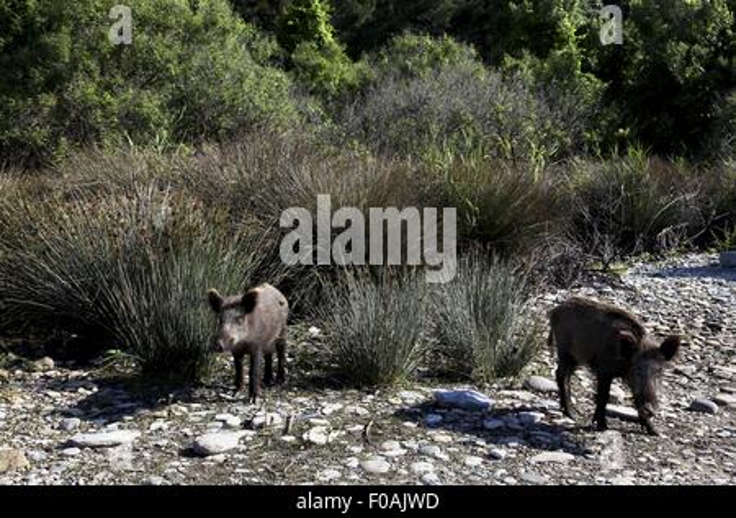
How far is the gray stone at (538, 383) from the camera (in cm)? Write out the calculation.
Opposite edges: (523, 381), (556, 386)
True size ≈ 22.9 cm
Size in pixels = √((556 − 523)² + (386 − 381)²) = 33 px
Focal length ≈ 970 px
Depth = focal length × true size / size in pixels = 970 × 22.9 / 33 = 673.1 cm
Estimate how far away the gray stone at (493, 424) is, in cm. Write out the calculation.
Opposite edges: (483, 424), (504, 424)
True size ≈ 12.8 cm
Size in pixels = 504 − 483 = 21 px
Depth = focal length × true size / size in pixels = 970 × 12.8 / 21 = 591.2 cm
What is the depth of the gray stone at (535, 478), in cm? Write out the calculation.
Opposite edges: (520, 476), (545, 478)
True size ≈ 12.7 cm
Size in pixels = √((545 − 520)² + (478 − 476)²) = 25 px
Depth = focal length × true size / size in pixels = 970 × 12.7 / 25 = 492.8 cm
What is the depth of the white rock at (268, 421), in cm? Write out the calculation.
Opposite edges: (251, 421), (282, 417)
True size ≈ 18.6 cm
Size in pixels = √((282 − 251)² + (421 − 417)²) = 31 px
Depth = focal length × true size / size in pixels = 970 × 18.6 / 31 = 582.0 cm
